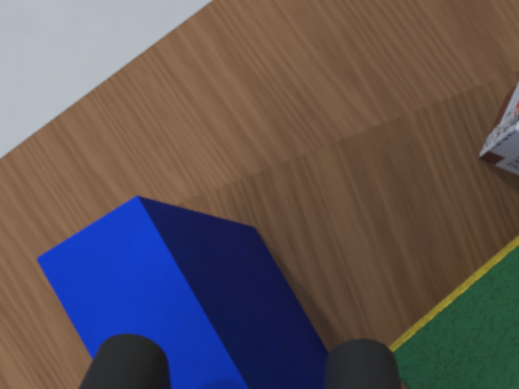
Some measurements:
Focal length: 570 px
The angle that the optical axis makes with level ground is 79 degrees.
